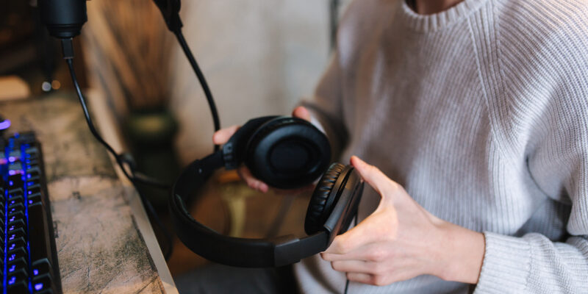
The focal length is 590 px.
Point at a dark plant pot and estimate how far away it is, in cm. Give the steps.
Position in the image: (153, 149)
Opposite edges: (148, 110), (162, 209)
Size in the image = sqrt((162 - 148)^2 + (209 - 110)^2) = 100 px
Actual size: about 24.9 cm
Distance from the camera = focal length * actual size / size in the image = 590 * 24.9 / 100 = 146.9 cm
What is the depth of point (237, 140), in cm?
63.3
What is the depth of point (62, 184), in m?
0.660
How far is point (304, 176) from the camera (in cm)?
64.6
